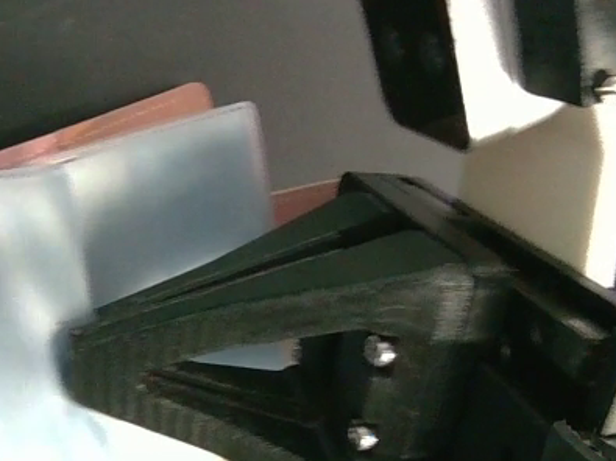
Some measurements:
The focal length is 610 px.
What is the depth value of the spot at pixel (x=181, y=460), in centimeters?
15.3 cm
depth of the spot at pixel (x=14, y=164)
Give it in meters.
0.119 m
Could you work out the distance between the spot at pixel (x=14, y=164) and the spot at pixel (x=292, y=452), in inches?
3.3 in
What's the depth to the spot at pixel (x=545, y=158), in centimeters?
13.2 cm
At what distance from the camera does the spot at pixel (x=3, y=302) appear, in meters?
0.106 m
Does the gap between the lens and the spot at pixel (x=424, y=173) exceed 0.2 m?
yes
